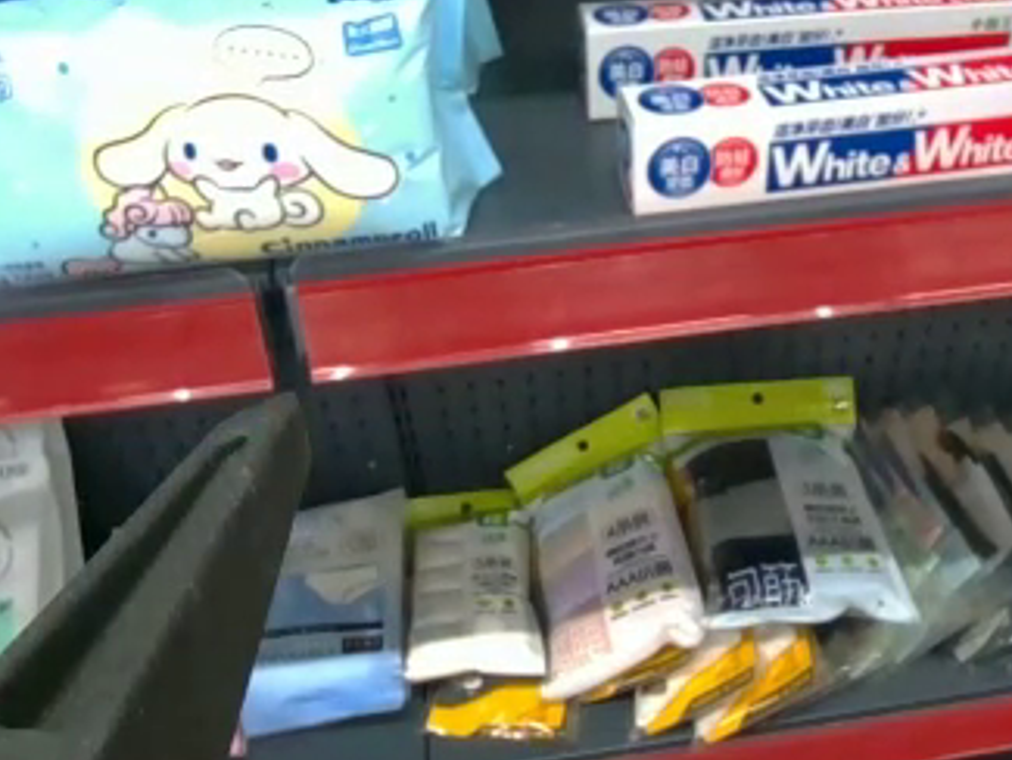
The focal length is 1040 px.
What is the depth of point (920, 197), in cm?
42.2
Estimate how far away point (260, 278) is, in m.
0.408
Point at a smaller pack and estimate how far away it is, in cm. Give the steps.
Location: (792, 555)
Edge pixels: (690, 531), (862, 487)
Span in the image = sqrt((862 - 690)^2 + (531 - 487)^2) = 178 px
Actual span: about 12.8 cm
Depth = focal length * actual span / span in the image = 1040 * 12.8 / 178 = 74.8 cm
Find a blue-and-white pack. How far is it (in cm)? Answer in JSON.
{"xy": [163, 107], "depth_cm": 35.3}
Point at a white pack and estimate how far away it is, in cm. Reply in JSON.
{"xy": [798, 29], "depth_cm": 47.1}
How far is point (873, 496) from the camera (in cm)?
76.7
